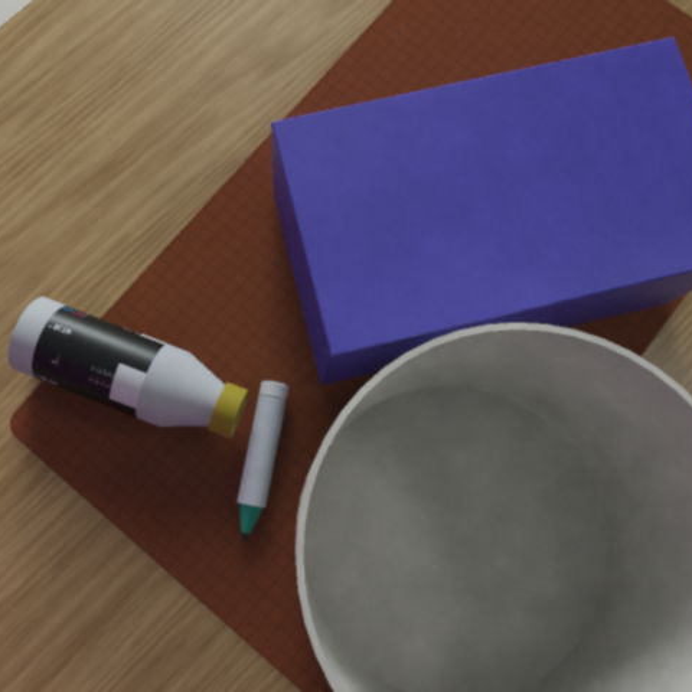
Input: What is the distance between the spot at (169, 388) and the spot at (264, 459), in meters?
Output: 0.071
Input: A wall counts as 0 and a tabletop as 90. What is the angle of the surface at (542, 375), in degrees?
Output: 1
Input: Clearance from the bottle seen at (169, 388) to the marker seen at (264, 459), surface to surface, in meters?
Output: 0.007
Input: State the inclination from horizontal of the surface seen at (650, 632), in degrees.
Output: 89
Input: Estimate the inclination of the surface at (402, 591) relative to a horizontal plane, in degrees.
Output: 0
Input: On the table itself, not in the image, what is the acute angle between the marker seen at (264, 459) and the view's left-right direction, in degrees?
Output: 80
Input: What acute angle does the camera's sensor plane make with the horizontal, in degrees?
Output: 13
